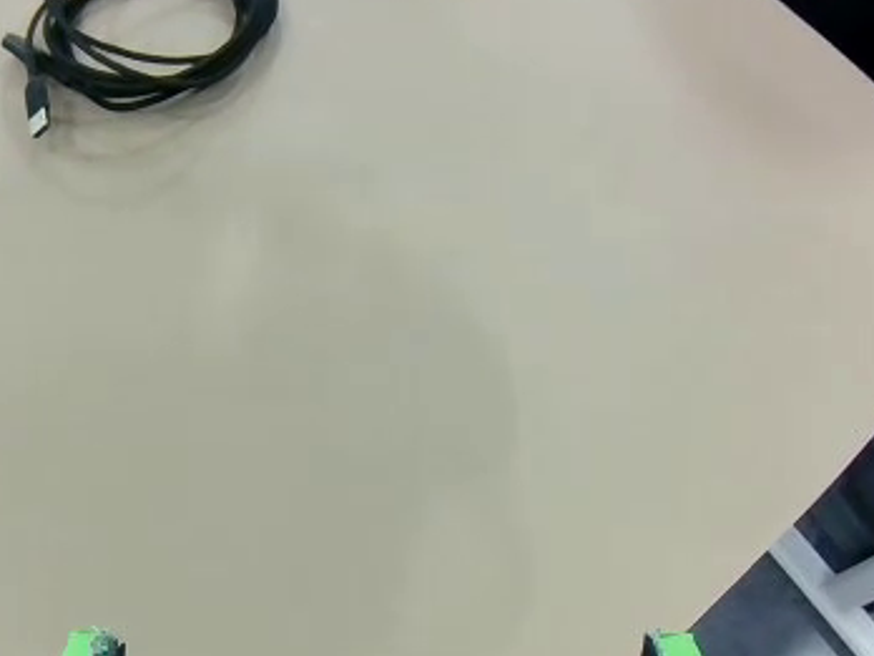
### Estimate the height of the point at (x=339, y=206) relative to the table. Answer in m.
0.000

